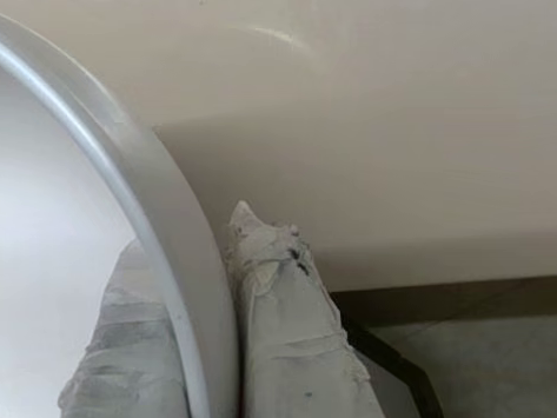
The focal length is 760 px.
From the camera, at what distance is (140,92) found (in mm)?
209

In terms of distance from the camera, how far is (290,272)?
0.118m

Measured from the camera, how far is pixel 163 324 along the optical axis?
0.102m

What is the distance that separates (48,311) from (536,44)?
0.126 metres

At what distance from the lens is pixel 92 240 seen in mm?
151

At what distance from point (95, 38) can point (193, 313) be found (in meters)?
0.133

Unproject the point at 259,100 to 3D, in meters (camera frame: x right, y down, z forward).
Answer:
(-0.006, -0.028, 0.203)

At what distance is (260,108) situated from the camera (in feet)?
0.668

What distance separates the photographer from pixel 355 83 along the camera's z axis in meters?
0.198

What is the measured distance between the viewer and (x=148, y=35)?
0.205 meters

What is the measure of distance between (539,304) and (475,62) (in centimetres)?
95.2

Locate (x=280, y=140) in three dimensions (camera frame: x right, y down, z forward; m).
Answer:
(0.000, -0.018, 0.205)

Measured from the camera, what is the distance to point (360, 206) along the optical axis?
0.204 metres

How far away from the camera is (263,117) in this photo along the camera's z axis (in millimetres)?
204

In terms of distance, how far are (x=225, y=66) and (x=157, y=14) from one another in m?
0.023

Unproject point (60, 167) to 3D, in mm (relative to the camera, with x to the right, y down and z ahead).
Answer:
(-43, -8, 146)

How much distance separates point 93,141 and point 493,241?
0.432 ft

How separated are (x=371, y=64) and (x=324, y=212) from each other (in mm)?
39
